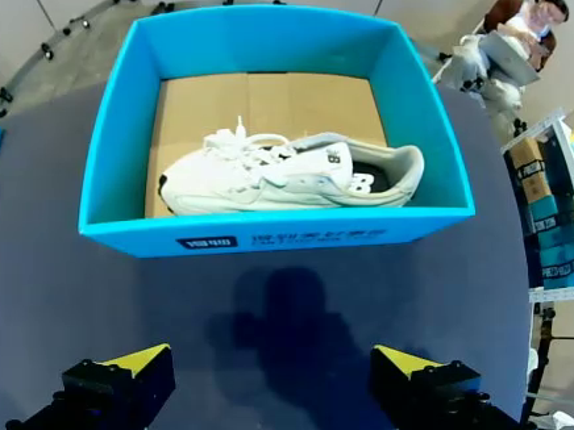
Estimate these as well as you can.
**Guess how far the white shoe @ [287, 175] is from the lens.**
Approximately 25.7 centimetres

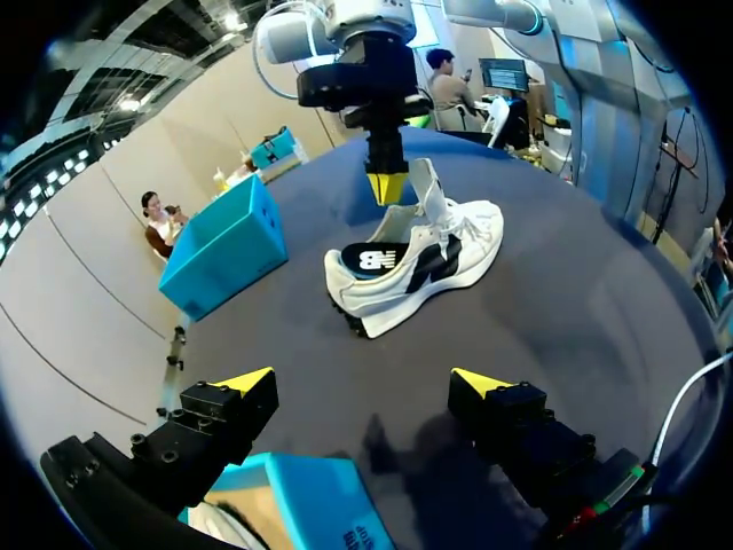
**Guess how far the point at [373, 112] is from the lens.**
Approximately 19.4 centimetres

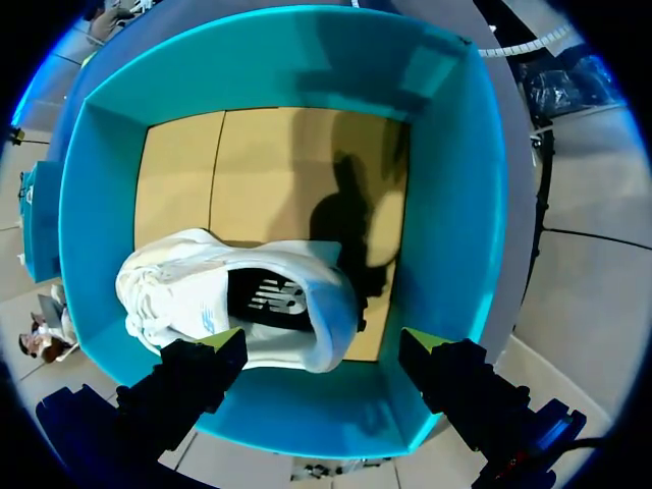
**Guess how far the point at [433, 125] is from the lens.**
Approximately 14.1 centimetres

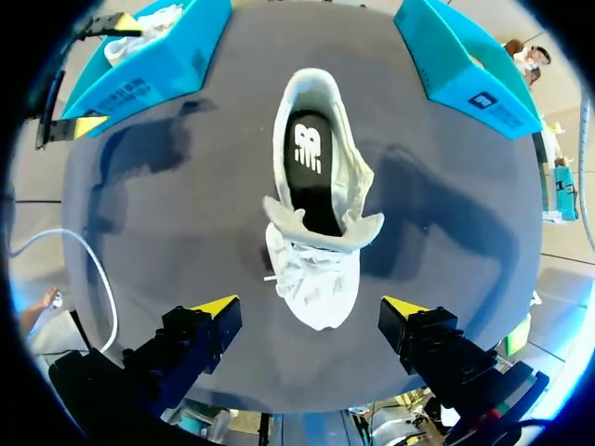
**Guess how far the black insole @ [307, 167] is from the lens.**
Approximately 21.7 centimetres

